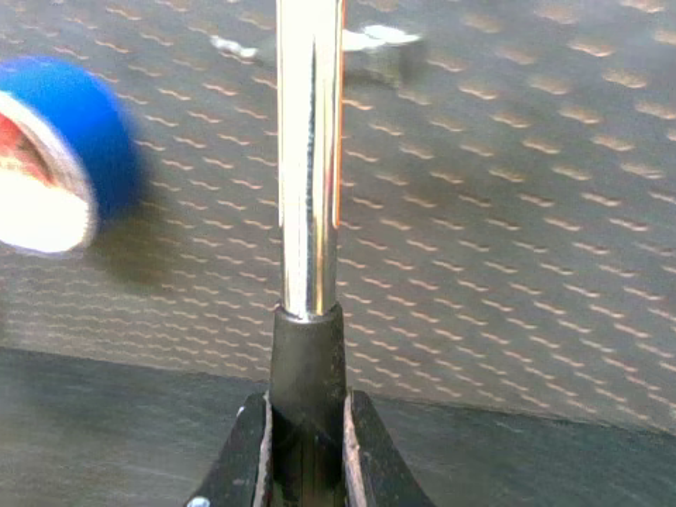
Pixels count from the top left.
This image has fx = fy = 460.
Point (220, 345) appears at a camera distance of 0.339 m.
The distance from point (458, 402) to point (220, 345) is 0.172 m.
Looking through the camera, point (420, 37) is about 0.194 m away.
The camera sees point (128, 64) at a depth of 0.225 m.
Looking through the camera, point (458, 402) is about 0.312 m away.
